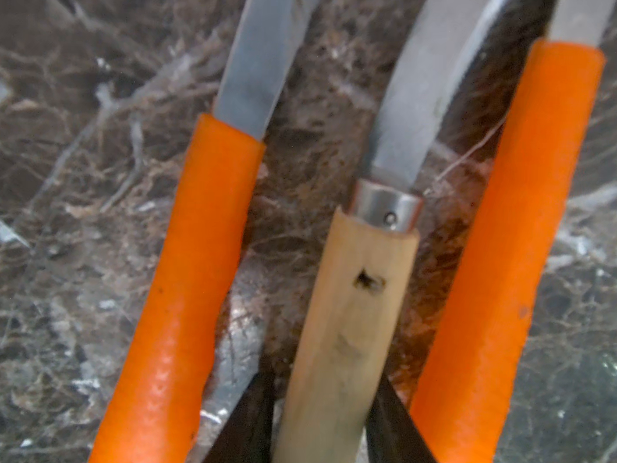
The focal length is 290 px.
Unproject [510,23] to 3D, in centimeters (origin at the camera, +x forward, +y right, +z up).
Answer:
(6.1, 4.5, 4.3)

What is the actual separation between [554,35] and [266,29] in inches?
2.35

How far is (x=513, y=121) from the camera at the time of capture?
6.1 cm

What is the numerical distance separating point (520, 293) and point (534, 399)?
5.9 centimetres

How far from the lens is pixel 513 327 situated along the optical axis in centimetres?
6.6

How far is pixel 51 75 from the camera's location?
70 millimetres

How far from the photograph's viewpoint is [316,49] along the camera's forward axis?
65mm

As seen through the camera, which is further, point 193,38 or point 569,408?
point 569,408

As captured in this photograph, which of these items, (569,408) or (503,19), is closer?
(503,19)

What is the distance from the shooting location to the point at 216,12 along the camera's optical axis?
0.064m

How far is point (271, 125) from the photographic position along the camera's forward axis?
0.071 meters

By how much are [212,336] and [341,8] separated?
0.080 m

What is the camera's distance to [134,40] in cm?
6.6

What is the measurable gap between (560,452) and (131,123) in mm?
170

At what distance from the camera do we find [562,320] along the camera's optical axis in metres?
0.087

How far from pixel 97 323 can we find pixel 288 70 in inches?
3.53

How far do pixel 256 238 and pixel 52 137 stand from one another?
5.5cm

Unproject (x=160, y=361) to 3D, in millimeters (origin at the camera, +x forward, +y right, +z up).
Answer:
(74, -36, -29)

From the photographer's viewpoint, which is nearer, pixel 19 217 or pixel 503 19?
pixel 503 19

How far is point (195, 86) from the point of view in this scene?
0.069 m

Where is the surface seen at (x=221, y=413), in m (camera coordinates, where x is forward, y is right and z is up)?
(0.104, -0.029, -0.058)
